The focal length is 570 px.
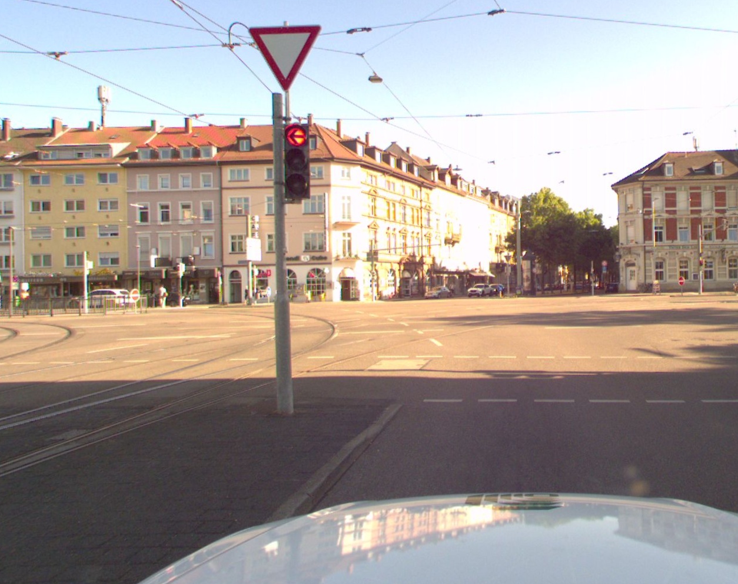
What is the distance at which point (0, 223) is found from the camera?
6906 centimetres

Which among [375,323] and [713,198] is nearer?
[375,323]

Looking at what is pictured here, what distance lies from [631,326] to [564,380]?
28.8 feet

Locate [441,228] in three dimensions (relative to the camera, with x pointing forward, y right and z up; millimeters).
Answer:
(79266, 10611, 8650)

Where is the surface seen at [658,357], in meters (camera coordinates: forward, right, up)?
(9.63, 5.33, -1.21)

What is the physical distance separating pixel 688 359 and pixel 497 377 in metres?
3.88

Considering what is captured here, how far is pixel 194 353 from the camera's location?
43.7 ft

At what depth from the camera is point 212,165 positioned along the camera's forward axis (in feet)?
208

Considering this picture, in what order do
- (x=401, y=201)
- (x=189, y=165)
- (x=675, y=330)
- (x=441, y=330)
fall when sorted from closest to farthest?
(x=675, y=330) < (x=441, y=330) < (x=189, y=165) < (x=401, y=201)

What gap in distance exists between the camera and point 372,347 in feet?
41.8

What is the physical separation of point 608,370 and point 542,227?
189 feet

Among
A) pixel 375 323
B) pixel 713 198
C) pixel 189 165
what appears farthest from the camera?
pixel 189 165

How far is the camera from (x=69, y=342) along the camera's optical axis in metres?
17.7

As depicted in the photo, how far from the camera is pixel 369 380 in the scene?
855 centimetres

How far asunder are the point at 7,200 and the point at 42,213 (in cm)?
372

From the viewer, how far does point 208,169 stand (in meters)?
63.6

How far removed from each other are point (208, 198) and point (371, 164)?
55.0 feet

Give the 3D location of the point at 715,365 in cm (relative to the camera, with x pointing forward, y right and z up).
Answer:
(849, 575, -124)

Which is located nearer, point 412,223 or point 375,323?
point 375,323

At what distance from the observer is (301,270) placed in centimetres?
6132

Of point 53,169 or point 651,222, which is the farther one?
point 53,169

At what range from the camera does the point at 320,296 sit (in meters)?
60.3

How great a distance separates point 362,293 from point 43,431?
5489cm
